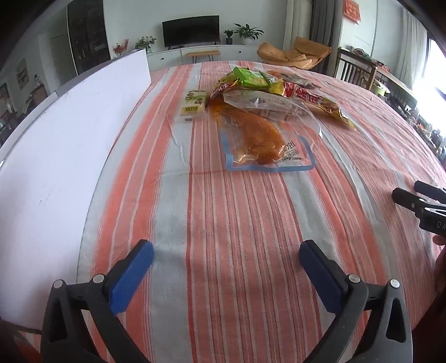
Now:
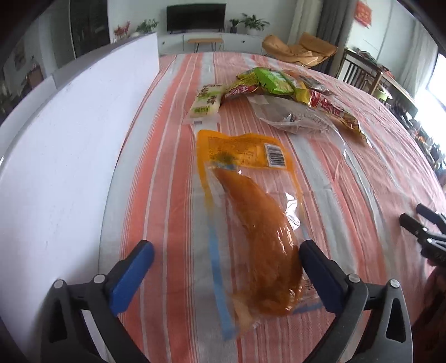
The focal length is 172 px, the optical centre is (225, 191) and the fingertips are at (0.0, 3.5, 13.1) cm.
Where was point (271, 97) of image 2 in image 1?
[246, 90]
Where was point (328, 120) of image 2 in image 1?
[303, 106]
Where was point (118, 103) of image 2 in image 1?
[108, 111]
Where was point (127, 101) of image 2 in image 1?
[118, 110]
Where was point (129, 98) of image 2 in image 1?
[119, 107]
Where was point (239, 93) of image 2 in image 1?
[220, 91]
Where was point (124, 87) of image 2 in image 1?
[113, 98]
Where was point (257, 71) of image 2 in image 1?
[233, 72]
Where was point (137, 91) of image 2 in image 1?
[127, 102]
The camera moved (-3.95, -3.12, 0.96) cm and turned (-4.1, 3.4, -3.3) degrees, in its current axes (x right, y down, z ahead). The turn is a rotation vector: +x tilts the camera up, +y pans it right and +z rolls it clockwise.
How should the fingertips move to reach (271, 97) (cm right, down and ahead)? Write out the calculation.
In image 1: (246, 90)
Lens distortion: too large to triangulate
Depth ≈ 21.1 cm
Right of the camera ≈ 6.5 cm
Down from the camera ≈ -13.3 cm
From the fingertips = (right, down, depth) − fingertips = (6.5, -13.3, 21.1) − (0.0, 3.5, 13.1) = (6.5, -16.8, 8.0) cm
Between the fingers? no
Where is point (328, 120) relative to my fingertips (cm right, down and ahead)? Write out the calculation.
In image 1: (303, 106)
Lens distortion: too large to triangulate
Depth ≈ 19.9 cm
Right of the camera ≈ 14.8 cm
Down from the camera ≈ -10.1 cm
From the fingertips = (right, down, depth) − fingertips = (14.8, -10.1, 19.9) − (0.0, 3.5, 13.1) = (14.8, -13.6, 6.8) cm
Between the fingers? no
